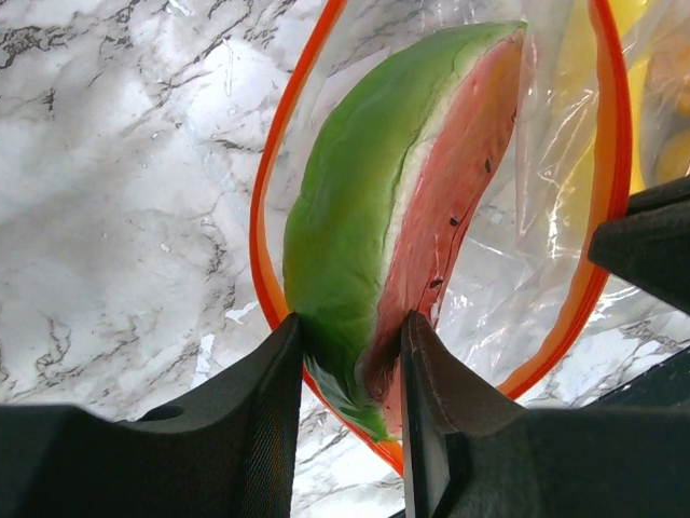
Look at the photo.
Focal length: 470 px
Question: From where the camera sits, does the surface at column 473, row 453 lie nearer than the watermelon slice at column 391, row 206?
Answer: Yes.

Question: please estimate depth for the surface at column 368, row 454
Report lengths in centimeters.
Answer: Approximately 27.1 centimeters.

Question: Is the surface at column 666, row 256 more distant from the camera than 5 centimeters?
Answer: Yes.

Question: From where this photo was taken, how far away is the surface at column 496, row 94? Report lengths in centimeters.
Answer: Approximately 13.2 centimeters.

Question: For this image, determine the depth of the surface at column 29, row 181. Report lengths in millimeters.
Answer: Approximately 188 millimeters.

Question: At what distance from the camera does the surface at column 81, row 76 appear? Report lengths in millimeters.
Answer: Approximately 177 millimeters.

